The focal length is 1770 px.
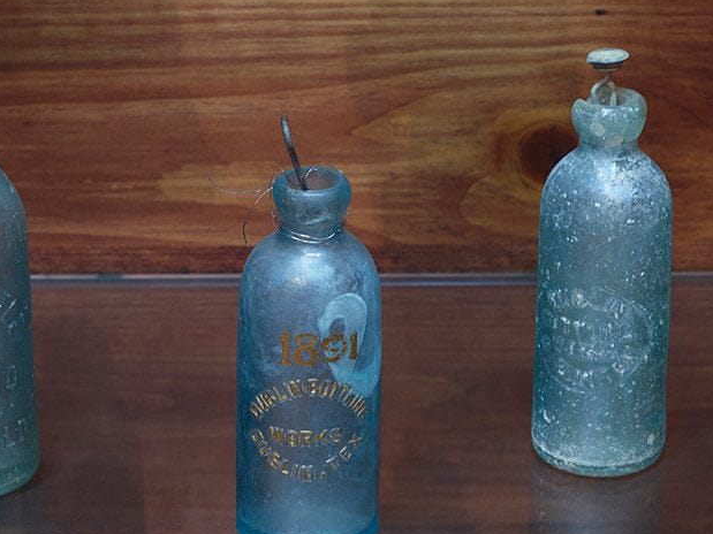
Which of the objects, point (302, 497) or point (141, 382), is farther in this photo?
point (141, 382)

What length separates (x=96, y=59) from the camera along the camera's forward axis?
1389mm

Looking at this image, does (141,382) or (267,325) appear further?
(141,382)

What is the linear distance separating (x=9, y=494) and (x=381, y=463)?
10.0 inches

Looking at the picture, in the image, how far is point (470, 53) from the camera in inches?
55.0

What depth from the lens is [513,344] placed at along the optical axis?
1361 millimetres

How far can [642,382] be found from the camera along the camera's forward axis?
119 cm

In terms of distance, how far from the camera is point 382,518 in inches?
45.1

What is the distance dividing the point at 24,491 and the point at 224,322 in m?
0.26

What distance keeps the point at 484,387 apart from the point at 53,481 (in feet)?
1.08

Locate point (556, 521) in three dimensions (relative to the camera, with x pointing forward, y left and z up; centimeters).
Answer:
(115, -13, -16)

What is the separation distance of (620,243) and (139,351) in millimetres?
387

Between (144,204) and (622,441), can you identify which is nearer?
(622,441)

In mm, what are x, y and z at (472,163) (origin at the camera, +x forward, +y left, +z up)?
(1429, -93, 83)

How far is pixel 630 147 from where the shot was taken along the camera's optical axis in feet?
3.83

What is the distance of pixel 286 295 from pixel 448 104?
1.27 ft

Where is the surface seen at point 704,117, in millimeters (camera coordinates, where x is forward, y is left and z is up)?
(1433, -278, 119)

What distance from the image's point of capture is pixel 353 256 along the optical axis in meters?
1.08

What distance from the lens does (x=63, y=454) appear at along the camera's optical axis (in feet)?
3.98

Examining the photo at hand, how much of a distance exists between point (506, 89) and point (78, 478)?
0.47m

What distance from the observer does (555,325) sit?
120cm
